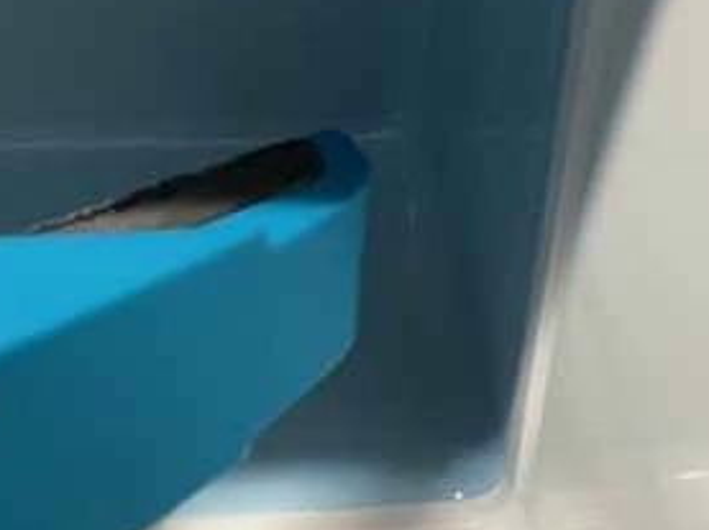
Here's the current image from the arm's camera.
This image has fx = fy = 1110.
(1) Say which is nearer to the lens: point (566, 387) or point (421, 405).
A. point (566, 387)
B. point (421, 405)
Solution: A
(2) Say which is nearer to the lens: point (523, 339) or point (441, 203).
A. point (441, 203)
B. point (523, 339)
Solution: B
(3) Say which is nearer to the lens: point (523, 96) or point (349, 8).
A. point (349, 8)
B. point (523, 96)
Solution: B
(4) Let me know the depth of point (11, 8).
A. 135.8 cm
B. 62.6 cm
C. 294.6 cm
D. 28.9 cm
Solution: D
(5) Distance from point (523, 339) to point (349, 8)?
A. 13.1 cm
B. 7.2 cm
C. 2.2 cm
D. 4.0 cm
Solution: A
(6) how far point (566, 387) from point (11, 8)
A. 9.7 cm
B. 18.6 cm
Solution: B
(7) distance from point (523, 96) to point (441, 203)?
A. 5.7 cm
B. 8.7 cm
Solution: B
